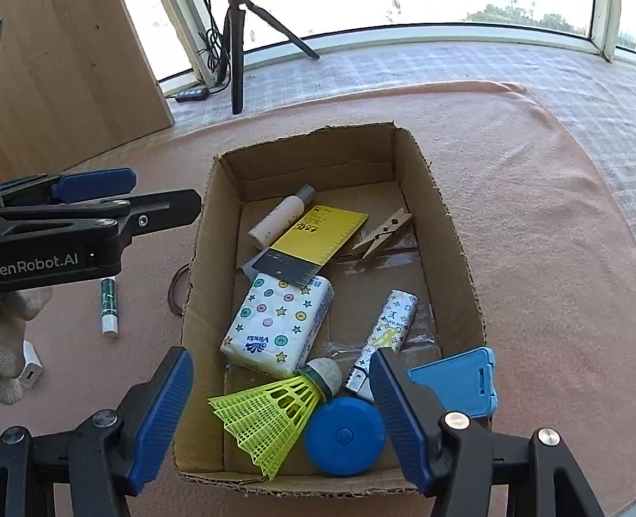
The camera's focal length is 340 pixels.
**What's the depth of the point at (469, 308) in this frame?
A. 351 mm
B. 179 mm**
B

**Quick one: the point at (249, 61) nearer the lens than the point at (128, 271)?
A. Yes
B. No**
B

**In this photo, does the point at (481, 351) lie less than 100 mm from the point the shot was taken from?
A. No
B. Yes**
A

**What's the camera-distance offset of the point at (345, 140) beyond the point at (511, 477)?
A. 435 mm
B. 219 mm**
B

